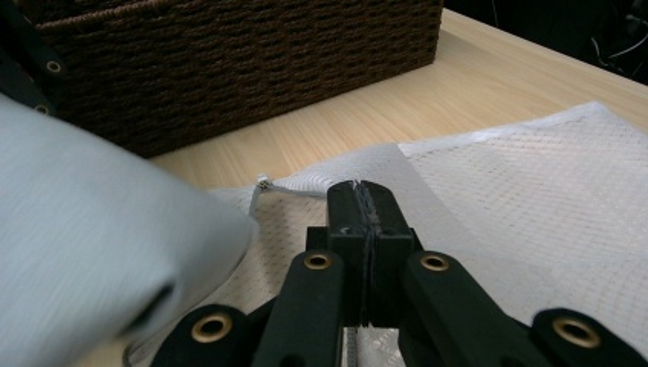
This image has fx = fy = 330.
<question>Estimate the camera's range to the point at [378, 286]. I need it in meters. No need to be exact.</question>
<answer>0.08 meters</answer>
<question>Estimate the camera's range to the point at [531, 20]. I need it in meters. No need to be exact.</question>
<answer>1.20 meters</answer>
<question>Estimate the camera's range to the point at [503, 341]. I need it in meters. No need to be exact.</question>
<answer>0.05 meters</answer>
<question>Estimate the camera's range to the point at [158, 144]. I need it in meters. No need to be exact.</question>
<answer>0.30 meters</answer>
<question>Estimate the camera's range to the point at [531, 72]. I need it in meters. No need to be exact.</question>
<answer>0.34 meters</answer>
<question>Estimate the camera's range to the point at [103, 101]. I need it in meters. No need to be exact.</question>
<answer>0.26 meters</answer>
